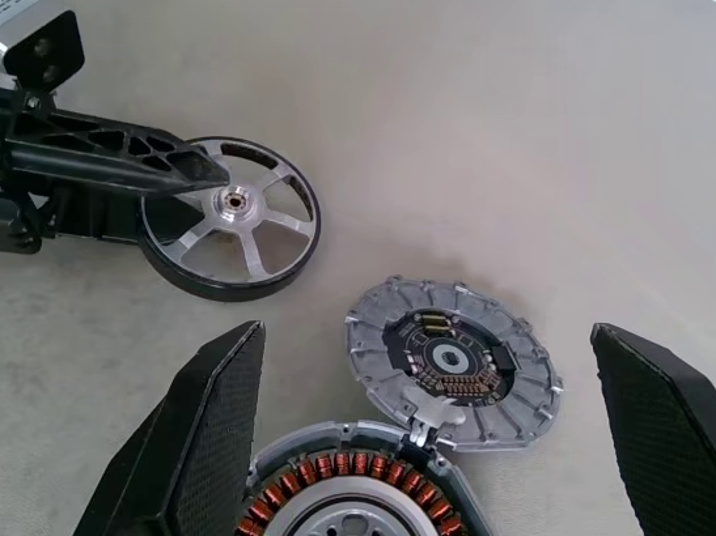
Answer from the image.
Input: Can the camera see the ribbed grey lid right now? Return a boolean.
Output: true
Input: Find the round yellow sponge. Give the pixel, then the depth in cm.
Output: I can't find the round yellow sponge in this picture.
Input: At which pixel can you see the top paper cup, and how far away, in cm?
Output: I can't see the top paper cup here.
